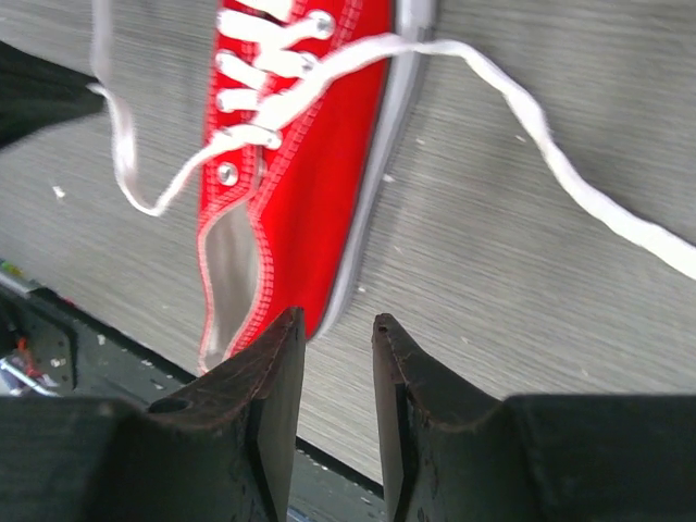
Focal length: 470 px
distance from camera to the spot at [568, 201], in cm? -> The camera is 19.9 cm from the spot at [568, 201].
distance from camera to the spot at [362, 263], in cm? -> The camera is 25.6 cm from the spot at [362, 263].
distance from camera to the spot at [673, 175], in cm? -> The camera is 17.8 cm from the spot at [673, 175].
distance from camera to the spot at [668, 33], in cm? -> The camera is 16.6 cm from the spot at [668, 33].
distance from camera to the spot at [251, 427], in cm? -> The camera is 6.7 cm from the spot at [251, 427].
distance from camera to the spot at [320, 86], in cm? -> The camera is 18.1 cm from the spot at [320, 86].
